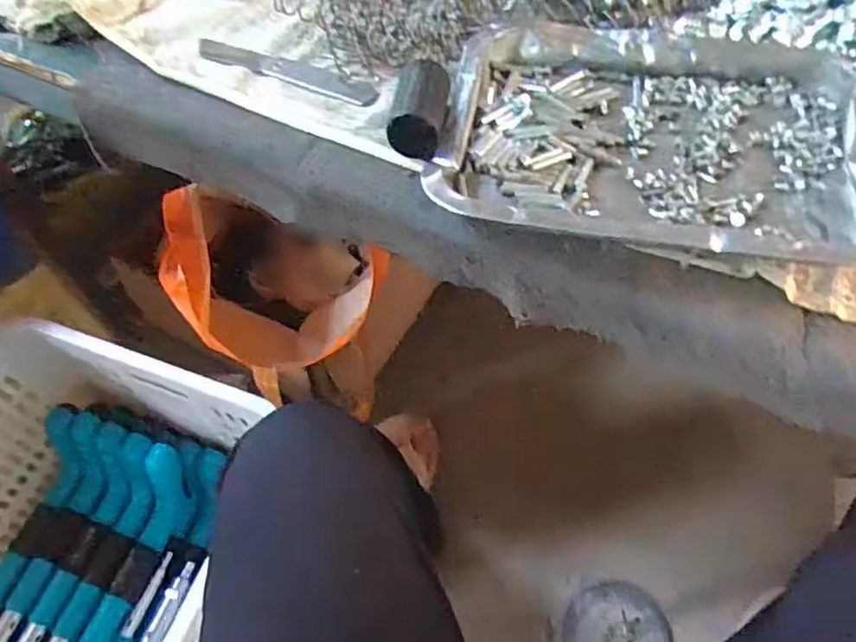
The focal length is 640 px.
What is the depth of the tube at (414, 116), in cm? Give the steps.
Edge pixels: (431, 59), (405, 157)
Actual size ~ 6.4 cm
Size in the image = sqrt((431 - 405)**2 + (157 - 59)**2) = 101 px
Depth = focal length * actual size / size in the image = 640 * 6.4 / 101 = 40.6 cm
